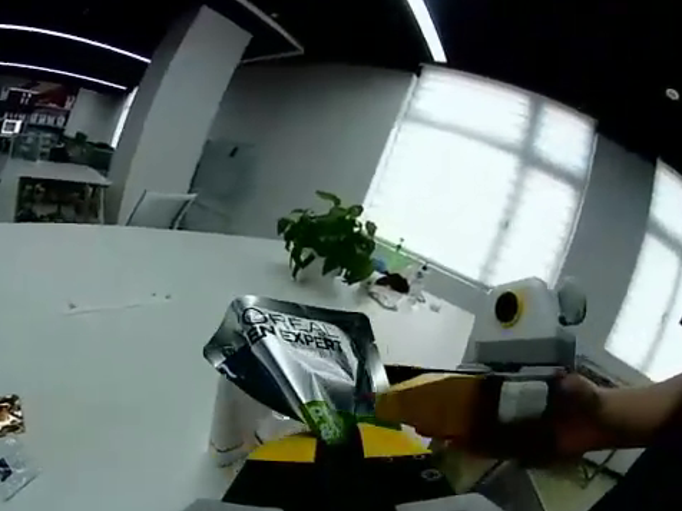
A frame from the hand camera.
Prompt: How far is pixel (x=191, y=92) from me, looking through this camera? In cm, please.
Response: 240.5 centimeters

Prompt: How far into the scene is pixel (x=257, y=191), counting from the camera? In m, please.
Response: 3.190 meters

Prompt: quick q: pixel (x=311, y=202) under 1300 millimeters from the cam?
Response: no

